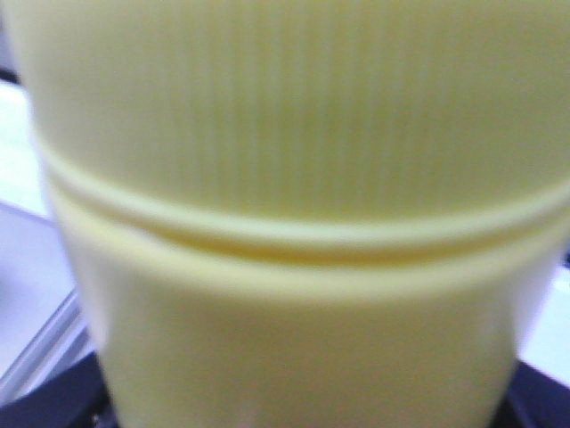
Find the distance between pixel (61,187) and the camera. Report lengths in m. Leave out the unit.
0.063
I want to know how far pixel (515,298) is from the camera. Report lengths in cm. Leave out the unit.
8.0
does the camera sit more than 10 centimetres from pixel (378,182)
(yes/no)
No.
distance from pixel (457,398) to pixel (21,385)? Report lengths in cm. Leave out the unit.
19.8
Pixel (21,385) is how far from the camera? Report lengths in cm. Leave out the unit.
19.4
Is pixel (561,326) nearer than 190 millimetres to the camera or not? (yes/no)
No.
